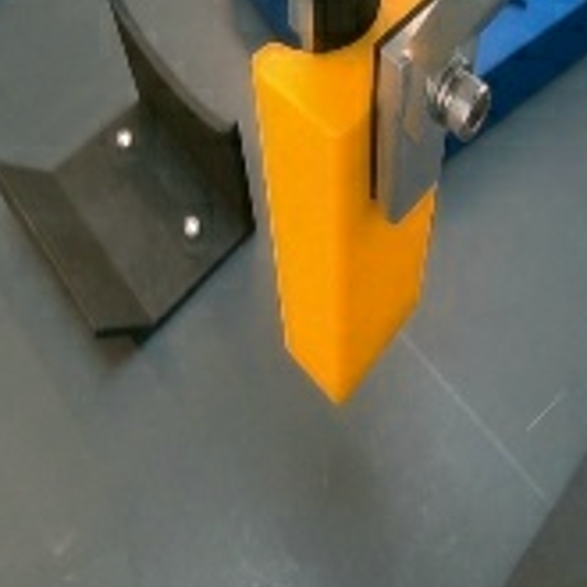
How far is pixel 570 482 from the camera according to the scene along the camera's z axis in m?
0.280

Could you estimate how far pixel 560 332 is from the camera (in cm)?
31.4

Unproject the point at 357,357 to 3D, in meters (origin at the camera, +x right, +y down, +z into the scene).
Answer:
(0.023, 0.017, 0.196)

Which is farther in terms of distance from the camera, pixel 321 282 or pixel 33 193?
pixel 33 193

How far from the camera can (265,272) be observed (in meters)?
0.345

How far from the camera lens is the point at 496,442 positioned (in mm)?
293

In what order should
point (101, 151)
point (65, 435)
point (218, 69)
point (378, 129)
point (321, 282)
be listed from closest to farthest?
point (378, 129)
point (321, 282)
point (65, 435)
point (101, 151)
point (218, 69)

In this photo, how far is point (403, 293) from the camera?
19.8cm

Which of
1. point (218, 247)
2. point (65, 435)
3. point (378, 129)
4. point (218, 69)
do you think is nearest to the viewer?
point (378, 129)

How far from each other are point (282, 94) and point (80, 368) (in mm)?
232

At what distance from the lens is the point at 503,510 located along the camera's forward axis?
0.917 feet

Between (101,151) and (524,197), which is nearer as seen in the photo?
(524,197)

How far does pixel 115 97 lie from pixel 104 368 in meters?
0.161

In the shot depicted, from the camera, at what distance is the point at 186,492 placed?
0.978 ft

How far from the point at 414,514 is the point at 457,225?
0.140 meters

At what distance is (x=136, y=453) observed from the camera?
308mm

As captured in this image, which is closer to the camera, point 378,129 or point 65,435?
point 378,129

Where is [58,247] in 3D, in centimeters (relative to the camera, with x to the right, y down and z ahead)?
(-13.2, -2.0, 32.5)

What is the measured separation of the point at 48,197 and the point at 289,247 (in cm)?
23.7

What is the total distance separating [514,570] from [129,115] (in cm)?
32.0

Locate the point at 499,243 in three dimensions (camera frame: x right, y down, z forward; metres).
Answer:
(0.130, -0.024, 0.340)

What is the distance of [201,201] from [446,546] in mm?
212

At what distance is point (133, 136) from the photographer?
38.4 centimetres
